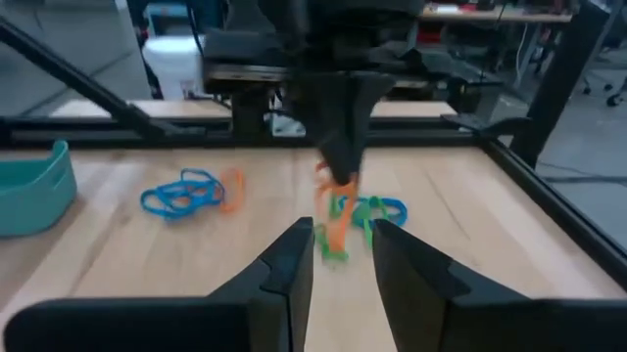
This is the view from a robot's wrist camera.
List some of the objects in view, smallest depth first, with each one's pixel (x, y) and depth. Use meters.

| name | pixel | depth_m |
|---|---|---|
| teal plastic bin | [34, 194] | 0.299 |
| green rubber toy | [361, 217] | 0.351 |
| blue rope loop | [400, 217] | 0.357 |
| blue rope loop | [196, 189] | 0.381 |

